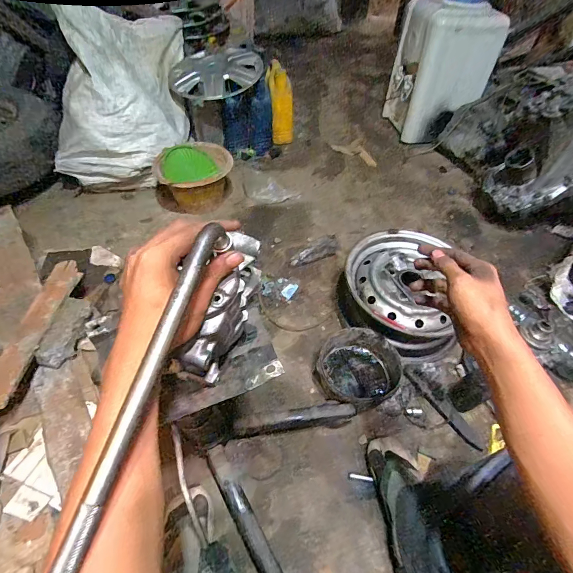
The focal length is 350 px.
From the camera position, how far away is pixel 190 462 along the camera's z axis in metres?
0.72

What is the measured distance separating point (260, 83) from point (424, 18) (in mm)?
646

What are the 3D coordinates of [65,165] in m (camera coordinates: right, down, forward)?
(-0.735, -0.404, 1.188)

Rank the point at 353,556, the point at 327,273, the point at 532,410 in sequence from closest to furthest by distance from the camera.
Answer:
the point at 532,410 → the point at 353,556 → the point at 327,273

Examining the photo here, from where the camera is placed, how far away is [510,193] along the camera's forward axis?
1192 millimetres

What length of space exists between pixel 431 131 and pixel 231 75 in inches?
33.84

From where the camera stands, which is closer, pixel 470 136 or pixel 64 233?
pixel 64 233

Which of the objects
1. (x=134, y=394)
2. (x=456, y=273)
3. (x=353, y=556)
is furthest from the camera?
(x=353, y=556)

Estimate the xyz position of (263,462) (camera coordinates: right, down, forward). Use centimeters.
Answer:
(-4.9, 38.1, 77.3)

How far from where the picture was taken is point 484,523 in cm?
51.9

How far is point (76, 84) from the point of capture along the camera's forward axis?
1.10m

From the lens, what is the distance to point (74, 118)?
1132 millimetres

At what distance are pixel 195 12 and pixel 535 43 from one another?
53.65 inches

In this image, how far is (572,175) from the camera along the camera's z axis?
102.4cm

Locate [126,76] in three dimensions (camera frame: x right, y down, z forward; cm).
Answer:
(-50.5, -66.3, 111.7)

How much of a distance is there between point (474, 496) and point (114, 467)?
0.55 metres

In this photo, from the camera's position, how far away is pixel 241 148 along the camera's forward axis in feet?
4.80

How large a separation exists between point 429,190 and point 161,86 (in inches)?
41.94

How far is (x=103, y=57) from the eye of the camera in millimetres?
1089

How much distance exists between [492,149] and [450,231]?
34.5cm

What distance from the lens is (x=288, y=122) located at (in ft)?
4.80

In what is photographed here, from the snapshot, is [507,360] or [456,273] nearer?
[507,360]

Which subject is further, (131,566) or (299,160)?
(299,160)
